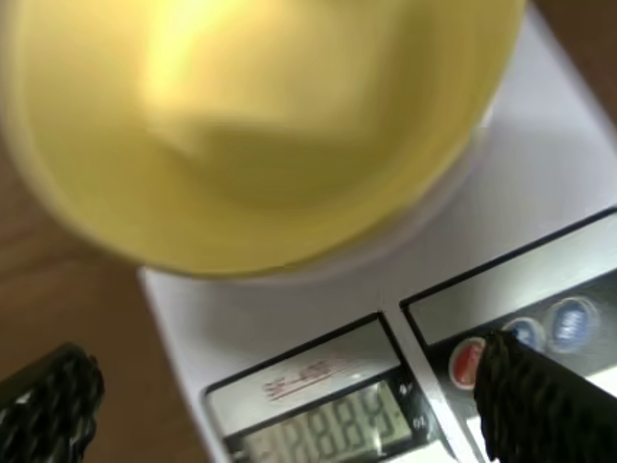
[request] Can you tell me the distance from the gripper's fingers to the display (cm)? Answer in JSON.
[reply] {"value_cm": 6.2}
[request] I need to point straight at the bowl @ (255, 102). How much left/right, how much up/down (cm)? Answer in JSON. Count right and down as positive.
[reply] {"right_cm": -1.0, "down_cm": -3.6}
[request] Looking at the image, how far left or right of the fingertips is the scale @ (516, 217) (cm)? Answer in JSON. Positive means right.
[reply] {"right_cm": 6.7}
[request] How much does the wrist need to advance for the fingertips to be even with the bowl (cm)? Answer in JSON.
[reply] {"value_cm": 7.3}
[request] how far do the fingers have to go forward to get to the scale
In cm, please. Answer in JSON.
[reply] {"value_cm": 4.9}
